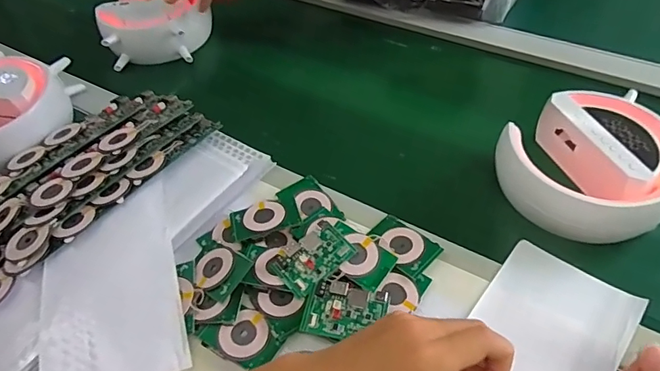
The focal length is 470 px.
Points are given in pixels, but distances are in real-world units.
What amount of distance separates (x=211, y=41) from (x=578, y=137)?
1.600ft

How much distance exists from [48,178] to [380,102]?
2.052 feet

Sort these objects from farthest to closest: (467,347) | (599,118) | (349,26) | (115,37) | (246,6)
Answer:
(349,26) → (246,6) → (115,37) → (599,118) → (467,347)

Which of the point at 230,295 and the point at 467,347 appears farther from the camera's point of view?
the point at 230,295

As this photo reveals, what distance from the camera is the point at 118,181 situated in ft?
1.391

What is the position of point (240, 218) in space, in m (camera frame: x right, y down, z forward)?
(-0.082, 0.030, 0.428)

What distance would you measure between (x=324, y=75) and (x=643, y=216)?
1.884 feet

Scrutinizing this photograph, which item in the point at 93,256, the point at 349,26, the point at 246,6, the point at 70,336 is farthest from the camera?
the point at 349,26

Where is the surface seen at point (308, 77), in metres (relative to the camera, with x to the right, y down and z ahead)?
(-0.038, -0.192, 0.830)

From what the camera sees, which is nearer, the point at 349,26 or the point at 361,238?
the point at 361,238

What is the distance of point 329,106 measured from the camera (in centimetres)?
87.8

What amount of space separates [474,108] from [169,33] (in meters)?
0.609

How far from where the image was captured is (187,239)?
0.417 m

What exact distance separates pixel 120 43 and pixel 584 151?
0.552 m

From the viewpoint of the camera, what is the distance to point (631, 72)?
56.2 cm

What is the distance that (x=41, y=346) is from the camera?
13.48 inches

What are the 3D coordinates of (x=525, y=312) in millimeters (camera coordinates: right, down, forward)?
(154, 100, 367)

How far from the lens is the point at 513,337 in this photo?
355 mm

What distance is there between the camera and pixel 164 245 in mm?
391

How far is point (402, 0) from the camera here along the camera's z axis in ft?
2.088

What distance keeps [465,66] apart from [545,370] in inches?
27.06

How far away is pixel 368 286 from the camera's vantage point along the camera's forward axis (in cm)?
37.6

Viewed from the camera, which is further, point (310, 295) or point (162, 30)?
point (162, 30)
